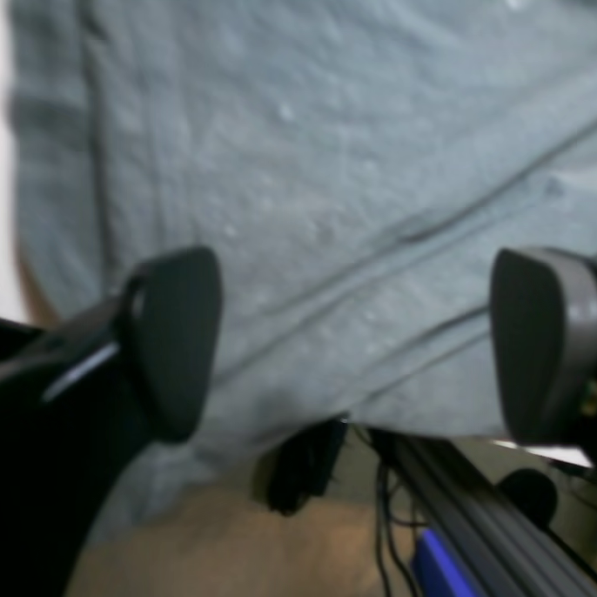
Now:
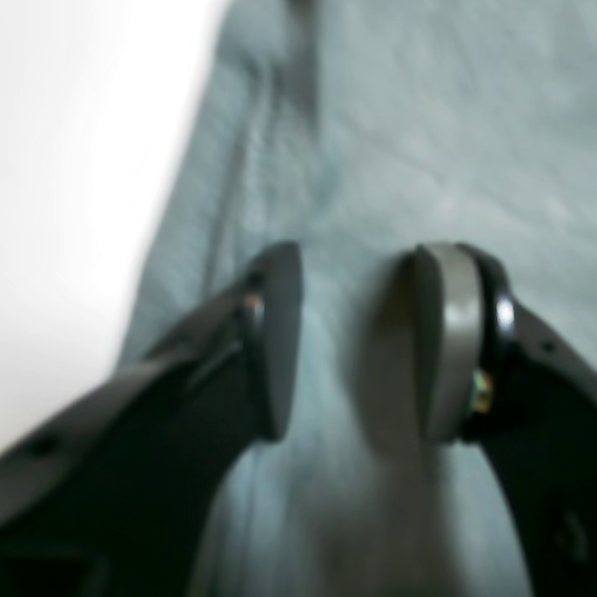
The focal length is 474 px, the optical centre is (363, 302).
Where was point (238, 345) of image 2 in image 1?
on the gripper
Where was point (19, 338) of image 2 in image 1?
out of view
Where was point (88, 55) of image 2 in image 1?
out of view
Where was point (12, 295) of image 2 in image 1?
out of view
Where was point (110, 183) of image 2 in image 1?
out of view
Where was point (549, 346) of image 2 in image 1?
on the gripper
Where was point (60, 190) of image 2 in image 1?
out of view
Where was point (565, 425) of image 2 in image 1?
on the gripper
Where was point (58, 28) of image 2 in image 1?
out of view
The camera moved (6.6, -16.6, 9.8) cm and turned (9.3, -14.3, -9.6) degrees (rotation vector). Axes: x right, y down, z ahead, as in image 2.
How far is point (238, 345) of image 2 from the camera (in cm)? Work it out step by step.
In image 1: it moves with the camera, so can't triangulate
Depth ≈ 8.8 cm
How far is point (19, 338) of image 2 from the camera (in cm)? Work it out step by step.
In image 1: out of view, so can't triangulate
Depth ≈ 11.8 cm
